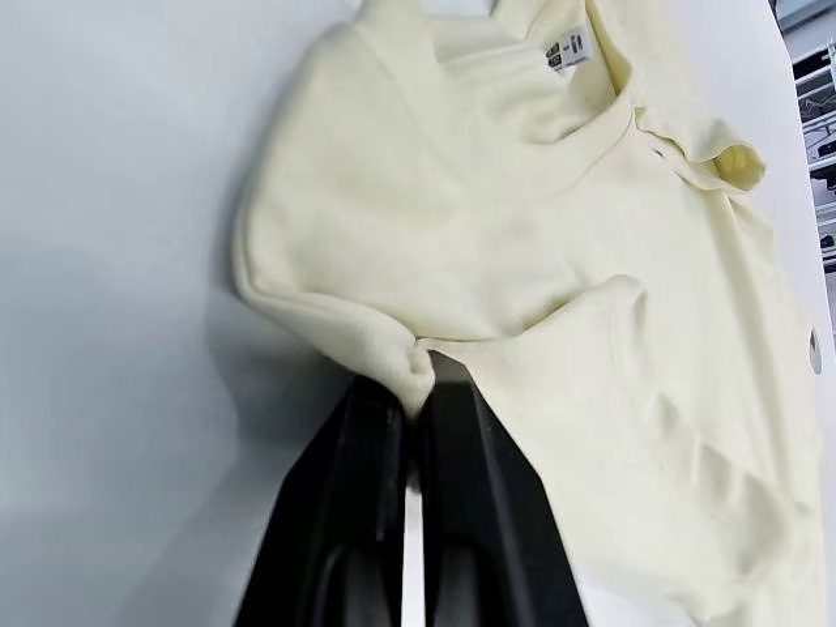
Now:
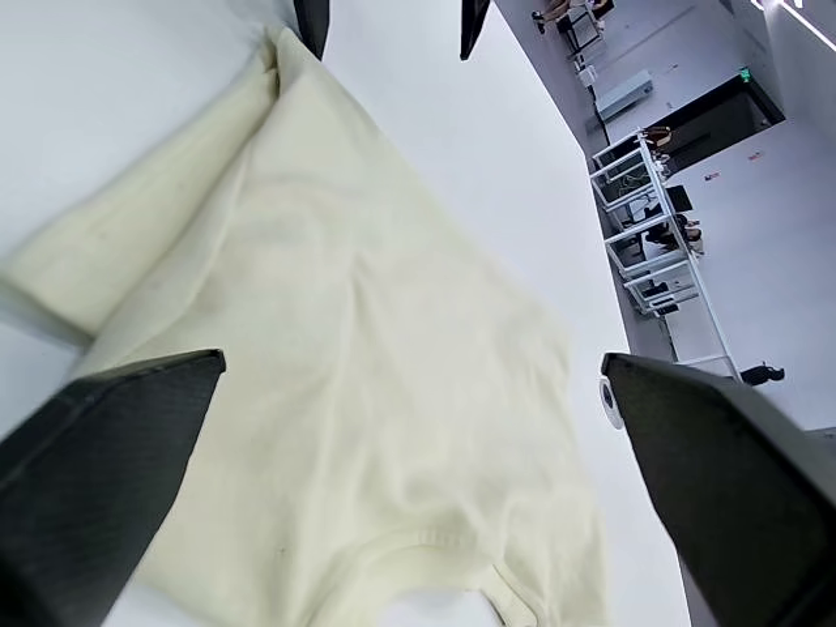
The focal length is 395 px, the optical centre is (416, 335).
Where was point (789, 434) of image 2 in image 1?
on the gripper
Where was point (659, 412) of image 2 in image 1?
on the gripper
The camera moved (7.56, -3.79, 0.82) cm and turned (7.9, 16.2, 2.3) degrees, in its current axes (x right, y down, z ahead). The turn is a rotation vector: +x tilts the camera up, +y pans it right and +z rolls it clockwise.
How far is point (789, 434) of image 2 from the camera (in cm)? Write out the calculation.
In image 1: it moves with the camera, so can't triangulate
Depth by eye ≈ 5.4 cm
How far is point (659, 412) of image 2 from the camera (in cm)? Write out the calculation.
In image 1: it moves with the camera, so can't triangulate
Depth by eye ≈ 7.7 cm
